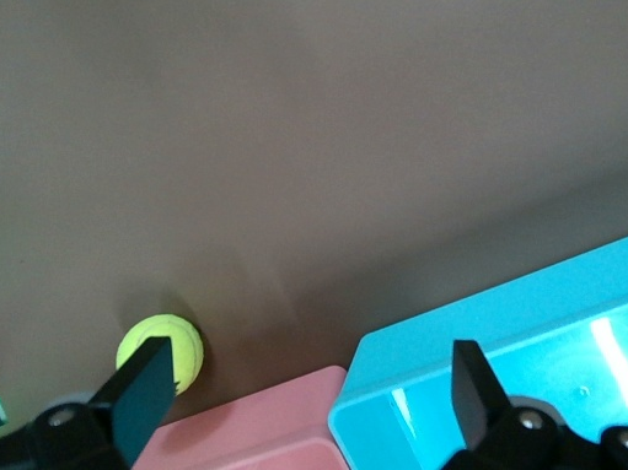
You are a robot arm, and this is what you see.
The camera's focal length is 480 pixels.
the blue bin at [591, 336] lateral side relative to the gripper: Right
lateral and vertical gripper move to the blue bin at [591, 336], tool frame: 204 mm right and 90 mm down
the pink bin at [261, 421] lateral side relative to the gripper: Left
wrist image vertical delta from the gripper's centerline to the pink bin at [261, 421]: 143 mm down
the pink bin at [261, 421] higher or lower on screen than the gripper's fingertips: Lower
